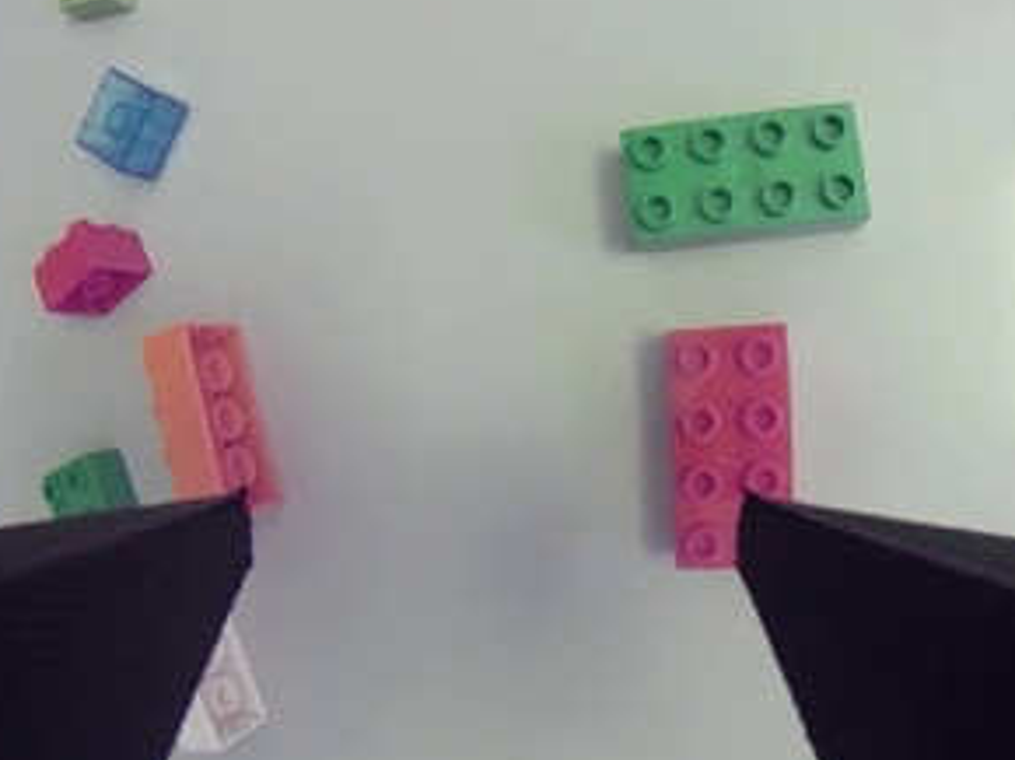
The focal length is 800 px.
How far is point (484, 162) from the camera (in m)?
0.24
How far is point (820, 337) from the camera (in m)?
0.21
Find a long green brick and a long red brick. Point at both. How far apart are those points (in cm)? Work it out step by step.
Long green brick: at (747, 176), depth ≈ 19.7 cm
Long red brick: at (729, 436), depth ≈ 19.4 cm
Difference across the image ≈ 6.6 cm
Depth difference = 19.7 - 19.4 = 0.3 cm
Straight-line distance = sqrt(difference across the image^2 + depth difference^2) = sqrt(6.6^2 + 0.3^2) = 6.6 cm
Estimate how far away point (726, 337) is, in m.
0.20
